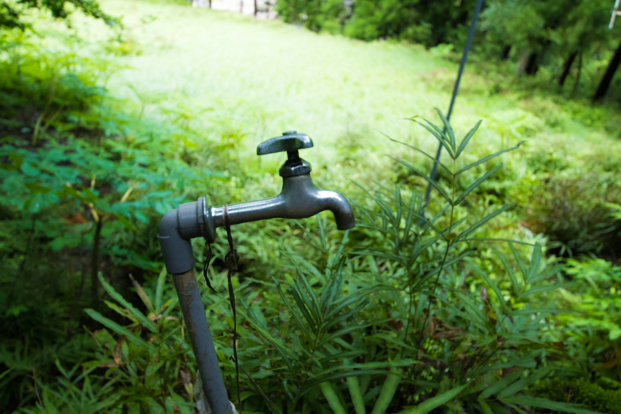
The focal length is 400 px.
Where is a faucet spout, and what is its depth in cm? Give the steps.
Pixel: (289, 205)
Edge pixels: (210, 211), (348, 201)
Apparent span = √((348 - 210)² + (211 - 201)²) = 138 px
Real span ≈ 11.0 cm
Depth = focal length × real span / apparent span = 400 × 11.0 / 138 = 31.9 cm
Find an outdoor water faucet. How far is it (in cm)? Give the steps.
Pixel: (253, 211)
Edge pixels: (160, 242), (337, 192)
Apparent span = √((337 - 160)² + (242 - 192)²) = 184 px
Real span ≈ 14.4 cm
Depth = focal length × real span / apparent span = 400 × 14.4 / 184 = 31.3 cm
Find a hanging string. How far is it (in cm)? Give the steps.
Pixel: (207, 265)
Edge pixels: (207, 241), (212, 291)
Apparent span = √((212 - 207)² + (291 - 241)²) = 50 px
Real span ≈ 3.9 cm
Depth = focal length × real span / apparent span = 400 × 3.9 / 50 = 31.2 cm
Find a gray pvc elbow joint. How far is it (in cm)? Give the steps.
Pixel: (183, 234)
Edge pixels: (167, 271), (202, 197)
Apparent span = √((202 - 167)² + (271 - 197)²) = 82 px
Real span ≈ 6.3 cm
Depth = focal length × real span / apparent span = 400 × 6.3 / 82 = 30.7 cm
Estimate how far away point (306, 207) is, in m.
0.315
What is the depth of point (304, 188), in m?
0.314
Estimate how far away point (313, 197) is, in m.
0.315
